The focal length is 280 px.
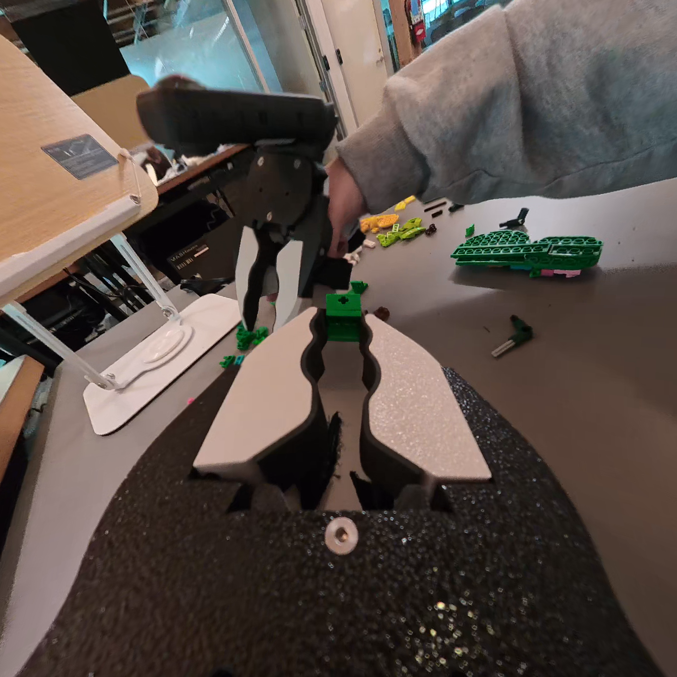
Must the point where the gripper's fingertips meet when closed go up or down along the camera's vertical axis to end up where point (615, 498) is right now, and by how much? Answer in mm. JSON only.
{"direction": "down", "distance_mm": 81}

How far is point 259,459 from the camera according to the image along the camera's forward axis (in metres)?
0.065

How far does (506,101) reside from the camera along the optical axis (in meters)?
0.163

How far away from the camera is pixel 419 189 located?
8.65 inches

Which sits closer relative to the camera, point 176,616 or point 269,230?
point 176,616

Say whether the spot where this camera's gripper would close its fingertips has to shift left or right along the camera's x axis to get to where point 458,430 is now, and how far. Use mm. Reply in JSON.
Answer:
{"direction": "right", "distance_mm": 30}

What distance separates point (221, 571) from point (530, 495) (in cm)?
6.0

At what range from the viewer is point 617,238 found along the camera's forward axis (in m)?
0.237

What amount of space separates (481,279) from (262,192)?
205mm

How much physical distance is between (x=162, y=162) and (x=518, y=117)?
178.5cm

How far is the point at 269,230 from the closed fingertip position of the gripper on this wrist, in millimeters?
139

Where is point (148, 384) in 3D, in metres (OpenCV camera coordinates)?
(-0.231, 0.056, 0.345)

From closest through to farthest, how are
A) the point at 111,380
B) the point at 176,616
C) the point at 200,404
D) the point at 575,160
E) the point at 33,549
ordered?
the point at 176,616 → the point at 200,404 → the point at 575,160 → the point at 33,549 → the point at 111,380

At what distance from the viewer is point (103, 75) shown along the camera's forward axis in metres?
1.137

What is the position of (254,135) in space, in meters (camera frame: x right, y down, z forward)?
(-0.049, -0.119, 0.167)

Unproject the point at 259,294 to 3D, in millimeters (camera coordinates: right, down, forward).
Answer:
(-73, -41, 262)

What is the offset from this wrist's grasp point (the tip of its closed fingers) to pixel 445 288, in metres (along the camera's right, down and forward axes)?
(0.103, -0.038, 0.130)

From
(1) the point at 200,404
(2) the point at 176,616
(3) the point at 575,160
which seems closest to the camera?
(2) the point at 176,616

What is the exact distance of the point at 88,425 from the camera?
33.5cm

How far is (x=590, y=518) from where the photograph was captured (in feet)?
0.412

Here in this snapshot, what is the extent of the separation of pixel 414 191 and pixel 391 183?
0.069 ft

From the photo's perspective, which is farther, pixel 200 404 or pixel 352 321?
pixel 352 321

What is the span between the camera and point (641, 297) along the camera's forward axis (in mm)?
192

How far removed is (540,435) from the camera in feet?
0.511

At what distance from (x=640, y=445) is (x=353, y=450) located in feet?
0.484

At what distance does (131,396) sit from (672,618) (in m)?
0.440

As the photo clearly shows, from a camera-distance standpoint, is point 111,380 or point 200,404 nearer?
point 200,404
